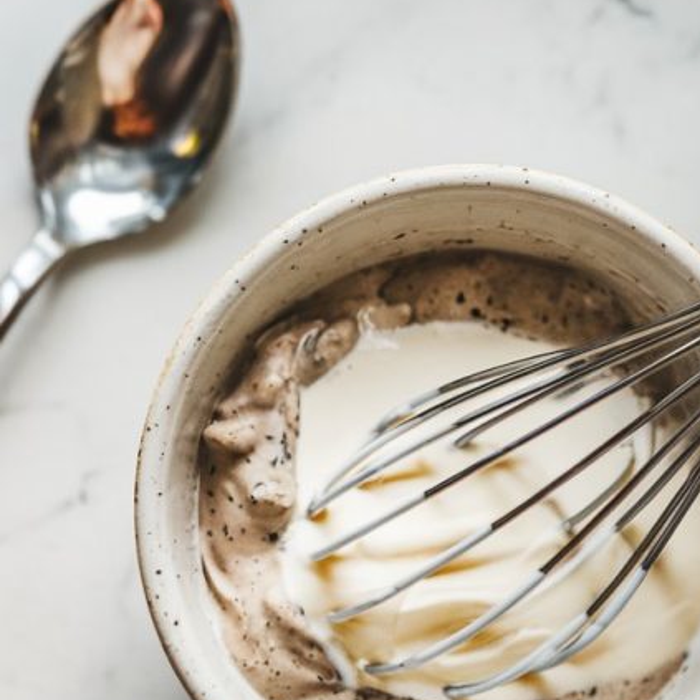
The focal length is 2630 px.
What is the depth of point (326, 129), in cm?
50.5
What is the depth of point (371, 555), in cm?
45.9
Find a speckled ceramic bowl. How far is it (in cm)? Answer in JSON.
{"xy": [399, 237], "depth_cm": 46.9}
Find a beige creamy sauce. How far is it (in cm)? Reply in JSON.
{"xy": [326, 426], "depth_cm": 46.5}
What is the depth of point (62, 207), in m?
0.497
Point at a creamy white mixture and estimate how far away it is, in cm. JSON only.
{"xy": [465, 510], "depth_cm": 46.0}
